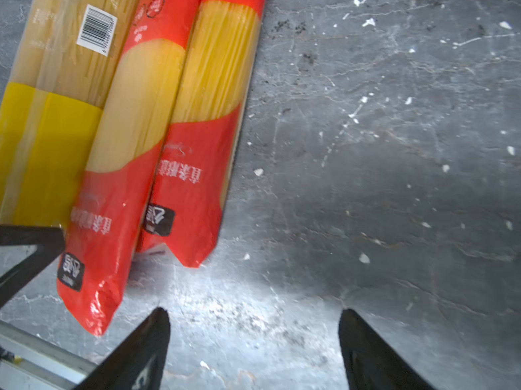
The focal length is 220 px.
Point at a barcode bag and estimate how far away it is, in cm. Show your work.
Position in the image: (181, 227)
Opposite edges: (173, 116), (239, 131)
Span in the image = √((239 - 173)² + (131 - 116)²) = 68 px
True span ≈ 5.5 cm
Depth = focal length · true span / span in the image = 220 · 5.5 / 68 = 17.8 cm
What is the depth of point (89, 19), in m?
0.205
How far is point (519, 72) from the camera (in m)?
0.187
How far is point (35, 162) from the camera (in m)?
0.191
